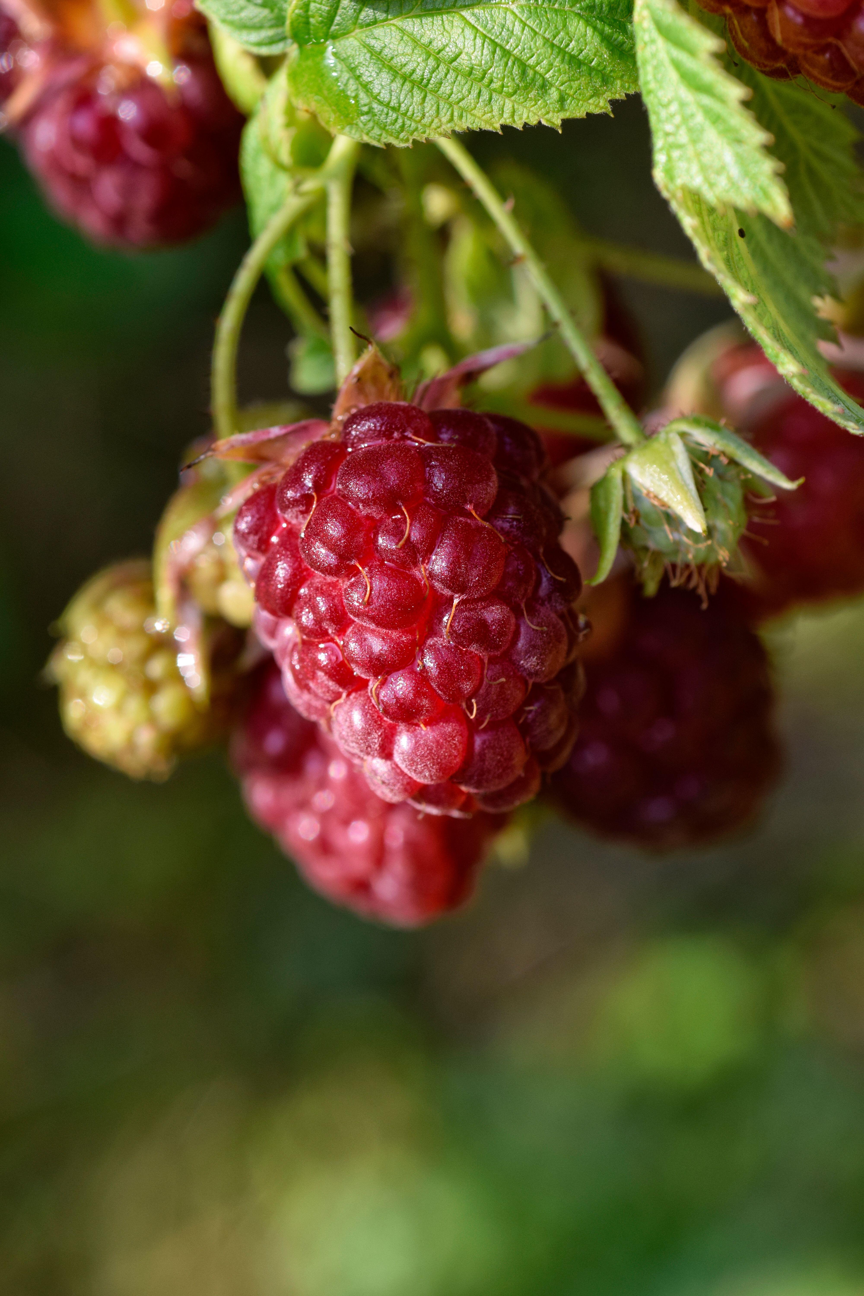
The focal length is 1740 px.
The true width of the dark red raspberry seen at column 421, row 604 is 2.2 centimetres.
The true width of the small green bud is 1.1 centimetres.
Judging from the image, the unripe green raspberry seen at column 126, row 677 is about 1.4 centimetres long.
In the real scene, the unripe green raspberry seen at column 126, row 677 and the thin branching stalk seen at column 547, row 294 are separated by 4.0 centimetres, point to point.
